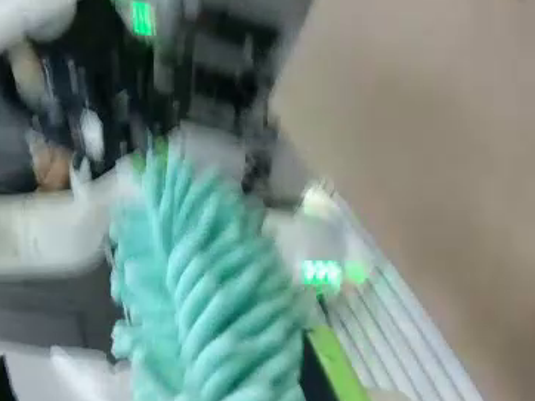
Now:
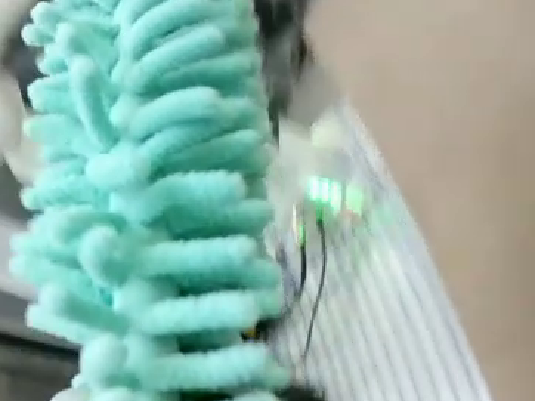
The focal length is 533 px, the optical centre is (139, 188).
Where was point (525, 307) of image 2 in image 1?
out of view
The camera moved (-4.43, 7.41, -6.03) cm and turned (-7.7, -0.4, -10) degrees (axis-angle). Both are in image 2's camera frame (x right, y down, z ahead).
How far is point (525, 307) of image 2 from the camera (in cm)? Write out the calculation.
Same point in image 1: out of view, so can't triangulate
Depth by eye ~ 44.6 cm
